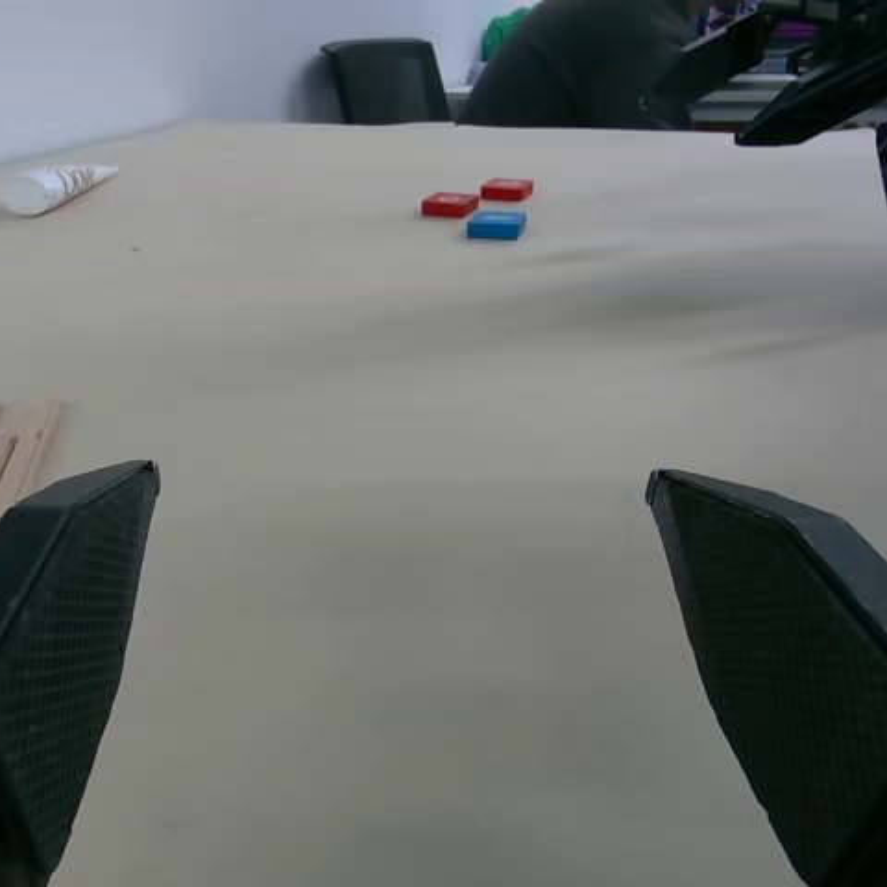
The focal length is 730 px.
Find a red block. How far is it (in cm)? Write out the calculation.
Position in the image: (448, 204)
Endpoints: (422, 205), (477, 205)
Size in pixels = 477 − 422 = 55 px
Physical size ≈ 3.8 cm
Depth = focal length × physical size / size in pixels = 730 × 3.8 / 55 = 50.4 cm
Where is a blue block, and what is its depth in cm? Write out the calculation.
Position in the image: (488, 222)
Endpoints: (468, 225), (523, 225)
Size in pixels = 523 − 468 = 55 px
Physical size ≈ 3.3 cm
Depth = focal length × physical size / size in pixels = 730 × 3.3 / 55 = 43.8 cm
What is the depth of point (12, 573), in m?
0.065
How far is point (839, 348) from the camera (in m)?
0.288
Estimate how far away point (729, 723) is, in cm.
8.2
